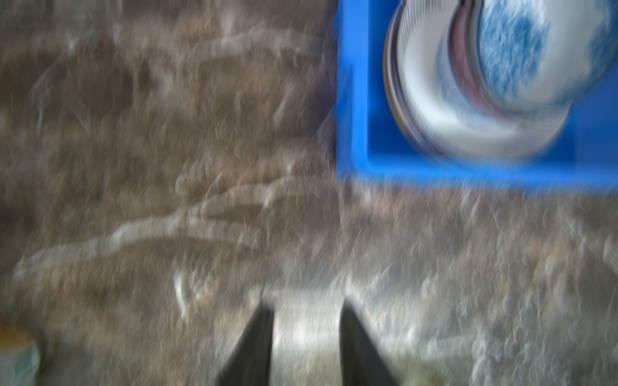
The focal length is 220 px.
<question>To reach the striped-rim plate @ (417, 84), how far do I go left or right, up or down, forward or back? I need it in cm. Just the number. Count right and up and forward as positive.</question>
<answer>(12.3, 8.1, 19.3)</answer>
